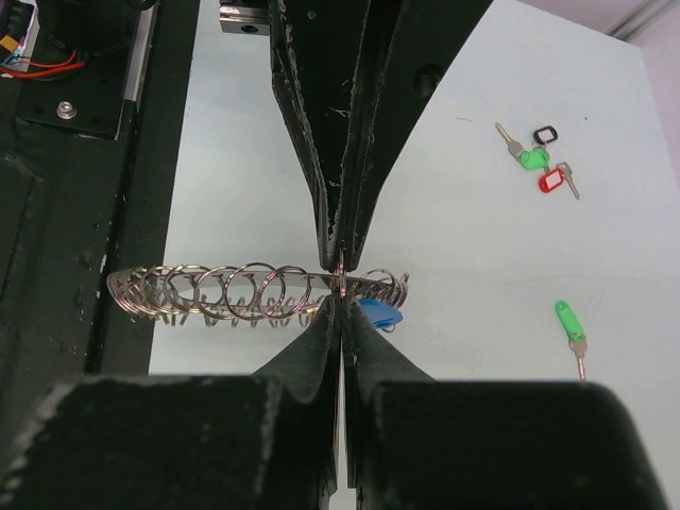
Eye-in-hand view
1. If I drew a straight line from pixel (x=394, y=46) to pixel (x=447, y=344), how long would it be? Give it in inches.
13.6
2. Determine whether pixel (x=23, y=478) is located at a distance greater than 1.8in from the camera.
No.
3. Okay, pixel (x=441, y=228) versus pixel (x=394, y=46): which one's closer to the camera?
pixel (x=394, y=46)
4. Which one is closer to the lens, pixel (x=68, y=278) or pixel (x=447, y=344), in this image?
pixel (x=68, y=278)
